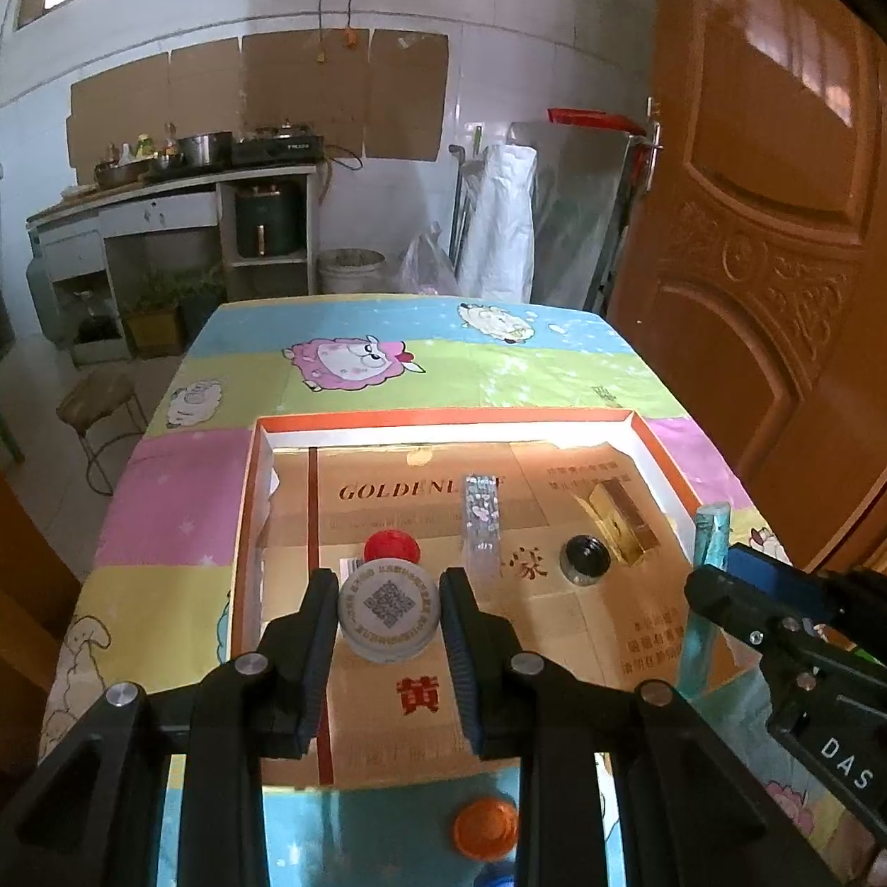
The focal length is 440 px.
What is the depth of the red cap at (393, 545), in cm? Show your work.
Real size ≈ 3.0 cm
Endpoints: (365, 545), (419, 546)
Size in pixels = sqrt((419 - 365)^2 + (546 - 545)^2) = 54 px
Distance = focal length * real size / size in pixels = 440 * 3.0 / 54 = 24.4 cm
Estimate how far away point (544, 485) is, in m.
0.29
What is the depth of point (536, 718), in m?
0.06
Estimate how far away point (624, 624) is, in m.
0.22
